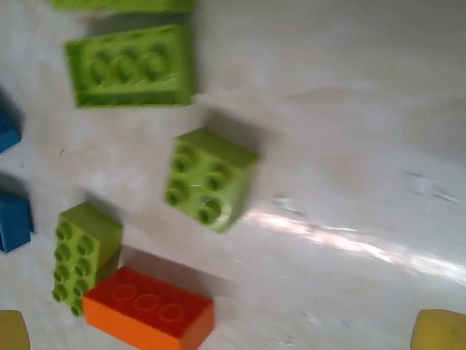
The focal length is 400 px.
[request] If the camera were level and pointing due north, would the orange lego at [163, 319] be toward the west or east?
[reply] west
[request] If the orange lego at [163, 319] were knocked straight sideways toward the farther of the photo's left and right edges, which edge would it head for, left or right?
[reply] right
